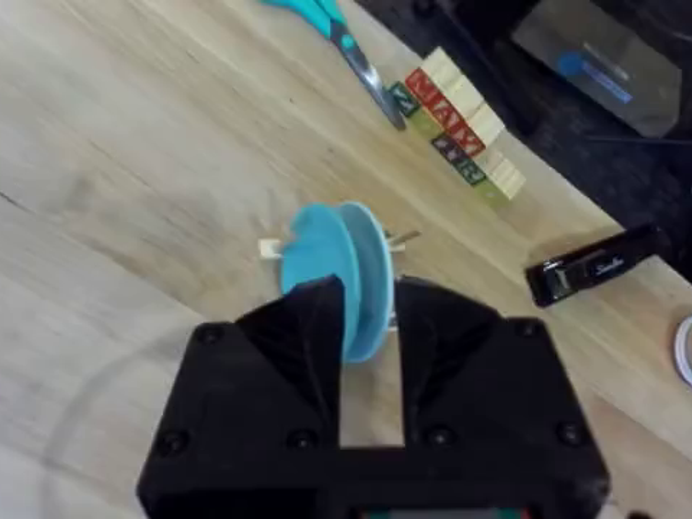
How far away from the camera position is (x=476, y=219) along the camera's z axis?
0.505 metres

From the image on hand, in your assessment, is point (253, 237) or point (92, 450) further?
point (253, 237)

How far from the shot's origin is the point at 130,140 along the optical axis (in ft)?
1.328

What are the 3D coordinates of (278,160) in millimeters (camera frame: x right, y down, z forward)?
(-56, -83, 444)

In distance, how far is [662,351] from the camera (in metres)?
0.565

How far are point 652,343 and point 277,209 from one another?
0.429m

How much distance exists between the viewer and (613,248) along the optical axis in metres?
0.489

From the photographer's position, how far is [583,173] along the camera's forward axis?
5.710ft

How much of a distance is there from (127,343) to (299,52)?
0.279 meters

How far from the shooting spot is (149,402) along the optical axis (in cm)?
38.6

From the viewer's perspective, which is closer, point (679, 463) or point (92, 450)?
point (92, 450)

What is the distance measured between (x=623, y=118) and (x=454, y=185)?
5.061ft

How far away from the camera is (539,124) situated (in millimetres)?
1686

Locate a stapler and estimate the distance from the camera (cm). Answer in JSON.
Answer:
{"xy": [596, 265], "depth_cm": 46.8}

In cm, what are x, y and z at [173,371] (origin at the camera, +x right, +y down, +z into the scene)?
(-12.7, 8.2, 39.5)

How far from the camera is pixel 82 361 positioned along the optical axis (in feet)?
1.233

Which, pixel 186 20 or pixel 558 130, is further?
pixel 558 130

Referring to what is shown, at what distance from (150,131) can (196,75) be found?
6.1 cm
